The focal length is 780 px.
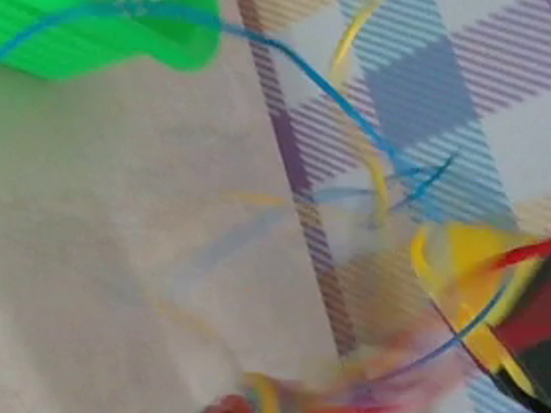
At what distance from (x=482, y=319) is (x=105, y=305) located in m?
0.235

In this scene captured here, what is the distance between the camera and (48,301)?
39.1cm

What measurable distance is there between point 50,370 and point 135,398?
0.223 feet

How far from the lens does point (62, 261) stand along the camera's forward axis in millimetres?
412

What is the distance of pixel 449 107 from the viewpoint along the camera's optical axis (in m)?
0.778

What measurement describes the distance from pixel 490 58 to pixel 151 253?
421mm

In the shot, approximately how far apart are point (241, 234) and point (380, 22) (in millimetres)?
314

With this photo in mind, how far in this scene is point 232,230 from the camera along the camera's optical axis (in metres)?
0.606

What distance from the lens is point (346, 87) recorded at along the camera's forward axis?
82.4 centimetres

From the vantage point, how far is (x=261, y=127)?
0.733 m

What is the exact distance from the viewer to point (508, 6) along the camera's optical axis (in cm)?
76.5

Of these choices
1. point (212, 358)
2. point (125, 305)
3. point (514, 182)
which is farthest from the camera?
point (514, 182)

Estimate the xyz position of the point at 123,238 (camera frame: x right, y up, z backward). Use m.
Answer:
(-0.094, -0.020, -0.472)

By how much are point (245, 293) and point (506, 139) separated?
30.9 centimetres

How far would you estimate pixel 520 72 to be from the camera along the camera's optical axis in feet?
2.474

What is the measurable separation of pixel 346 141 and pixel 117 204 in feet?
1.257

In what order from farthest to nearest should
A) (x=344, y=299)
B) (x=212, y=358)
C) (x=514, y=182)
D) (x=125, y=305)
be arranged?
(x=344, y=299), (x=514, y=182), (x=212, y=358), (x=125, y=305)

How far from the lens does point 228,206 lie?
2.011 ft

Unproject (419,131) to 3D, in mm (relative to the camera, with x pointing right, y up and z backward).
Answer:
(136, 71, -788)

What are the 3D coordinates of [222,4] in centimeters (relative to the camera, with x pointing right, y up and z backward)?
(-5.3, 19.4, -76.2)

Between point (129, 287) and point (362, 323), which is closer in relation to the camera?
point (129, 287)

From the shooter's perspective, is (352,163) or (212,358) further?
(352,163)

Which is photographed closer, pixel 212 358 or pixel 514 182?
pixel 212 358
